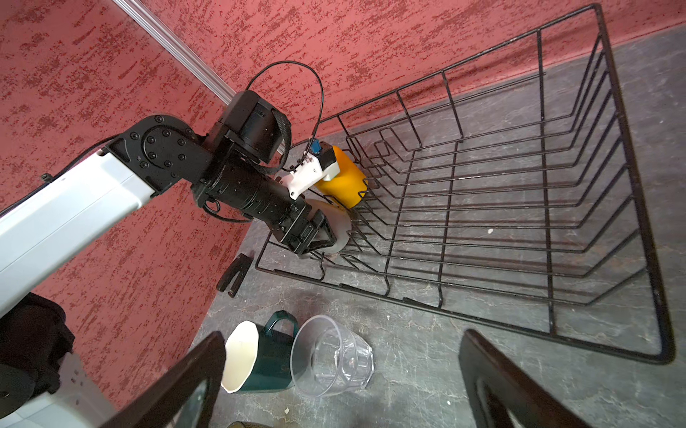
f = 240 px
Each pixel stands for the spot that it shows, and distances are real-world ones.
Prompt: how far away is the spot at <481, 389> from the spot at <507, 154>
Response: 370 mm

Prompt: Find which of the spot at <372, 158> and the spot at <481, 389> lies farther from the camera.
Response: the spot at <372, 158>

Prompt: Give the depth of the spot at <407, 185> relative to the camera.
Response: 440 mm

Prompt: Let me know the depth of the spot at <440, 413>.
Response: 269 mm

Prompt: Depth of the spot at <240, 247> from the viewer?
Response: 739 mm

Prompt: Estimate how far from the lens the spot at <507, 154> is.
Response: 363 mm

Prompt: Can you estimate how far the spot at <372, 158> is from the spot at <440, 413>?
Response: 422 mm

Prompt: Is distance camera to the spot at <239, 184> smaller than 100 mm? (Y/N)
Response: N

